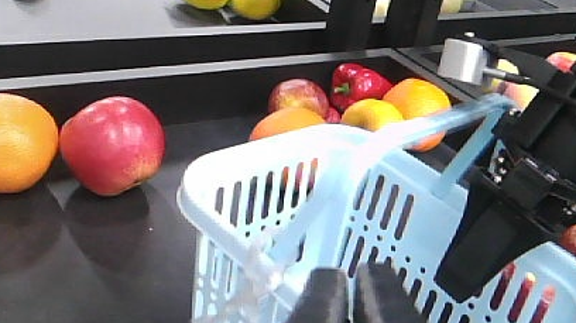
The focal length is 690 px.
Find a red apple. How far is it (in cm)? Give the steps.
Location: (112, 140)
Edges: (72, 172), (155, 117)
Apparent span = √((155 - 72)² + (172 - 117)²) = 100 px
Physical span ≈ 9.3 cm
Depth = focal length × physical span / apparent span = 690 × 9.3 / 100 = 64.2 cm
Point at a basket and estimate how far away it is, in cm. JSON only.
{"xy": [332, 195], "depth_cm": 39.2}
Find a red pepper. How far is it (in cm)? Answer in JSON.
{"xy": [355, 83], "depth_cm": 94.1}
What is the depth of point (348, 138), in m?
0.596
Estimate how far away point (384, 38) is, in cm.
113.9
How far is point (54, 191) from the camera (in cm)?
68.9
